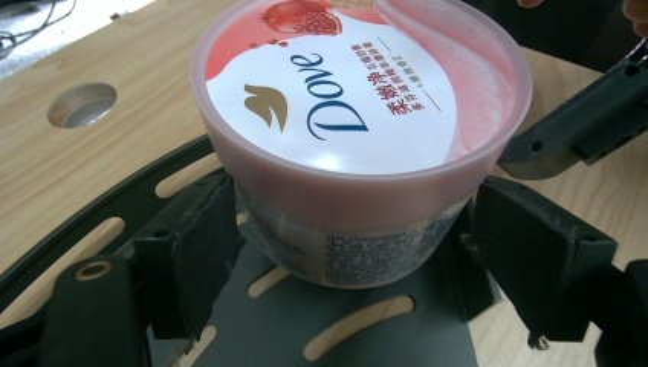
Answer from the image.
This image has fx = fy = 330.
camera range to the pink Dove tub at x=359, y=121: 7.1 centimetres
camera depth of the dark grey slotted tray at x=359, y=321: 15.6 centimetres
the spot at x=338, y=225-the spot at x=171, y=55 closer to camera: the spot at x=338, y=225
